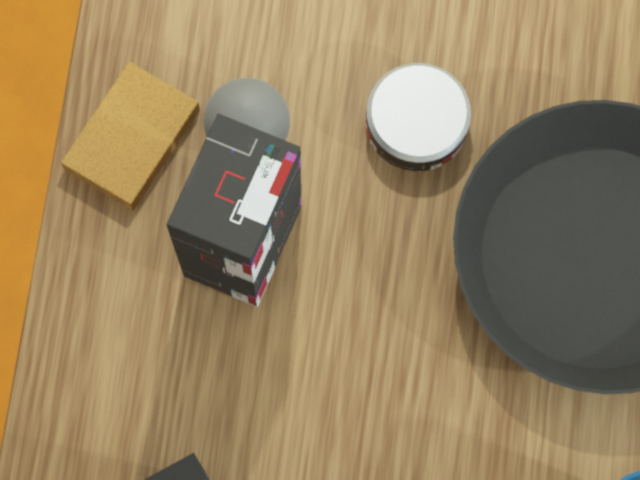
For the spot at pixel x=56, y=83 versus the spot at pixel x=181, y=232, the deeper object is the spot at pixel x=56, y=83.
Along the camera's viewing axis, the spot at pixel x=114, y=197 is 1.3 metres out.
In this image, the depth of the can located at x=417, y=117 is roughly 1.3 metres.
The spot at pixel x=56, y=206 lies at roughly 1.3 metres from the camera.
